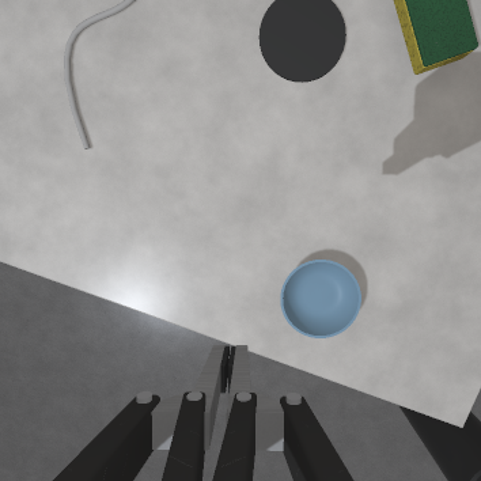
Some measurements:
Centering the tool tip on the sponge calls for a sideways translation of 0.20 metres right.
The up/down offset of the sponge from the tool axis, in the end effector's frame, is 0.25 metres up.
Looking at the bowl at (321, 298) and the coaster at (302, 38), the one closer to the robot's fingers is the bowl.
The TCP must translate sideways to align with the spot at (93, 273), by 0.18 metres left.
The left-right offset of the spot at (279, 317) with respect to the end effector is 0.04 metres right.
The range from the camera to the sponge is 0.37 metres.
